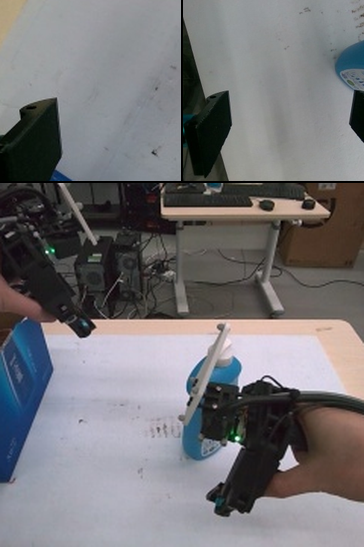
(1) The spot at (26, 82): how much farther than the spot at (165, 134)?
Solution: The spot at (26, 82) sits 6.1 centimeters further back.
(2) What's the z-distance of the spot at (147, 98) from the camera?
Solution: Around 31.0 centimeters.
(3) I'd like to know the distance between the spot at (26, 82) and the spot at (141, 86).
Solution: 15.0 centimeters or so.
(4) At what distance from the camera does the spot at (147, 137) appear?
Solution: It's about 30.4 centimeters away.
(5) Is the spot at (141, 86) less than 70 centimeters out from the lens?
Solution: yep
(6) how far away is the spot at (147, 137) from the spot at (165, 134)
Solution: Estimated: 2.2 centimeters.
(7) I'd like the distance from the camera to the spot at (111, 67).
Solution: 32.8 centimeters from the camera.
